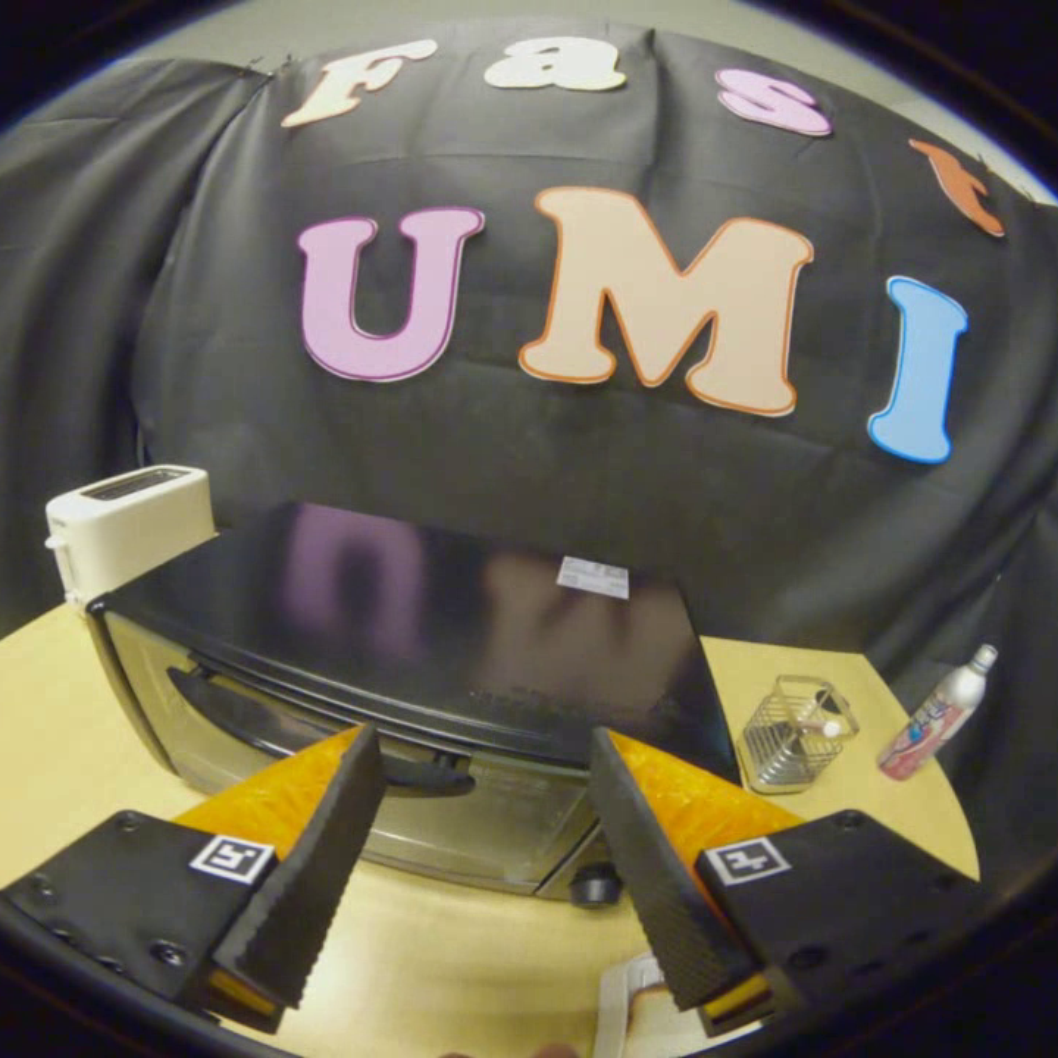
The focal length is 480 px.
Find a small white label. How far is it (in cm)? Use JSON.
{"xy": [591, 576], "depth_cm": 33.2}
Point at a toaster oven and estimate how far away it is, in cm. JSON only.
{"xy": [419, 647], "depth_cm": 22.9}
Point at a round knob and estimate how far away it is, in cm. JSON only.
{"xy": [595, 883], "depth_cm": 20.1}
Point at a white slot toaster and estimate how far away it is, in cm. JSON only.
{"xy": [128, 525], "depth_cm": 45.7}
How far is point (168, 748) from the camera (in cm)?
24.8
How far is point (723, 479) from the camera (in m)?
0.586
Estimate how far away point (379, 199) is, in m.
0.529
